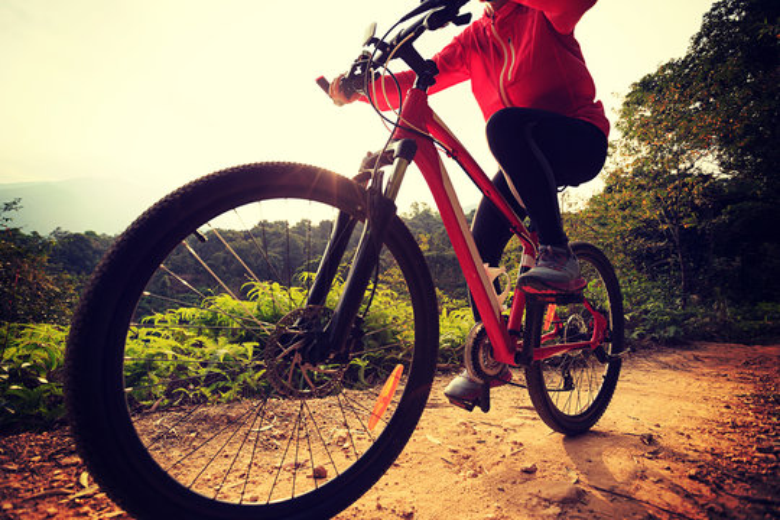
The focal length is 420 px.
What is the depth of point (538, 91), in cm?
104.7
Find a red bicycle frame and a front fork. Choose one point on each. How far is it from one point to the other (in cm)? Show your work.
Red bicycle frame: at (465, 239), depth ~ 107.1 cm
Front fork: at (364, 246), depth ~ 86.4 cm
Difference in the image plane ~ 24.7 cm
Depth difference = 107.1 - 86.4 = 20.7 cm
Total distance = sqrt(difference in the image plane**2 + depth difference**2) = sqrt(24.7**2 + 20.7**2) = 32.2 cm
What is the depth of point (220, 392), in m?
1.470
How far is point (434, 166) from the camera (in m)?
1.004
